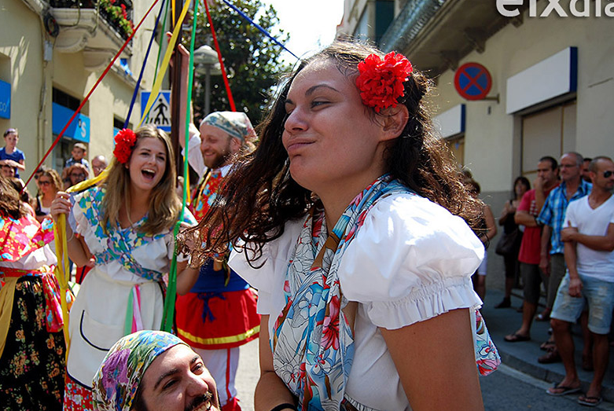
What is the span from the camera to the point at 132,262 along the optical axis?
2758 millimetres

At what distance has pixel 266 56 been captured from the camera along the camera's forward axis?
1605cm

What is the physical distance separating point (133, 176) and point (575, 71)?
6631mm

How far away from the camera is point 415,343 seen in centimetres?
104

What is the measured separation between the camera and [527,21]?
356 inches

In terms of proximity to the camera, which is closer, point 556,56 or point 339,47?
point 339,47

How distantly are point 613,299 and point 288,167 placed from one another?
4169 millimetres

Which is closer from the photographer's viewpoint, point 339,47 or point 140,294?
point 339,47

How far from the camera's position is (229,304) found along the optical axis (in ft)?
11.0

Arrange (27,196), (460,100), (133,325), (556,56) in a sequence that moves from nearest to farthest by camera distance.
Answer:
(133,325), (27,196), (556,56), (460,100)

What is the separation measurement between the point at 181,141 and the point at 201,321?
1.30 metres

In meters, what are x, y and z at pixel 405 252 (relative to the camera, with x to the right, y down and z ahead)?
(0.18, 0.09, 1.03)

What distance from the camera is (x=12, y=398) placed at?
10.2 ft

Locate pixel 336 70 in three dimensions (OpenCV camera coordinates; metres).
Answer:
(0.07, -0.33, 1.35)

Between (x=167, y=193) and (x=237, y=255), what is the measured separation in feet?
4.99

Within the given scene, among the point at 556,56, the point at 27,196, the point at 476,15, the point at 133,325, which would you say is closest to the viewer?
the point at 133,325

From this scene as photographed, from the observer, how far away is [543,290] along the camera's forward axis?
8566 millimetres

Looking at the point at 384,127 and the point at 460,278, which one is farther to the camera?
the point at 384,127

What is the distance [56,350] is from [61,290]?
68cm

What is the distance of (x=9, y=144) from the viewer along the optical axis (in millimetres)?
7862

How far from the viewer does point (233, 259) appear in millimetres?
1562

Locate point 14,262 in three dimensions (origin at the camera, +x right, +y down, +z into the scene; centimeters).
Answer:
(-178, 35, 333)

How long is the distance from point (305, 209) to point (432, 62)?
12805mm
